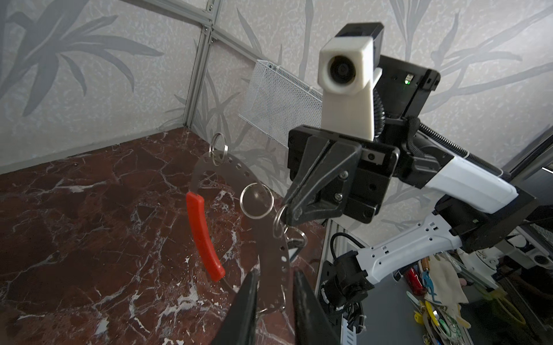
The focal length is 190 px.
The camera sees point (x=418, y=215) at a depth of 68.1 cm.
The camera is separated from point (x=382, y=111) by 19.9 cm.
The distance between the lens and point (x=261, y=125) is 68.3 cm.
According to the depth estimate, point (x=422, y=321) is 61.3 cm from the camera.
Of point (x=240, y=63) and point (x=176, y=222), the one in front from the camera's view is point (x=176, y=222).
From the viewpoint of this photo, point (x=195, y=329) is 35.9 cm away.
